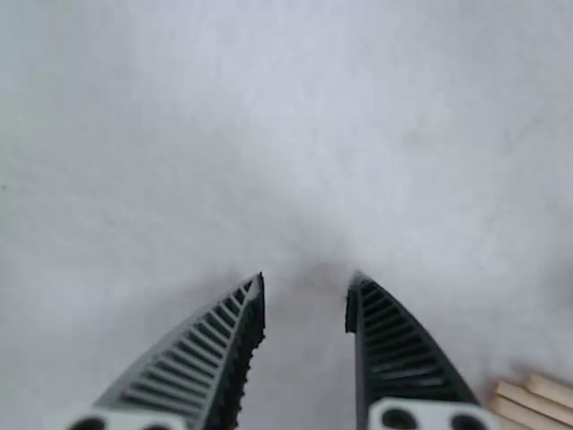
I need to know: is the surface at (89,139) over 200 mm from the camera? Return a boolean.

False

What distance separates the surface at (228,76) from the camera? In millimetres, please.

100 mm.

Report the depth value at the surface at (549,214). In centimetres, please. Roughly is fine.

11 cm.

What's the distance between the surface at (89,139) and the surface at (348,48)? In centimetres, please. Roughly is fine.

7 cm.

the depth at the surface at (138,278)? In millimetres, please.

112 mm.

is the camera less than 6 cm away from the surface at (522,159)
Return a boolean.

False

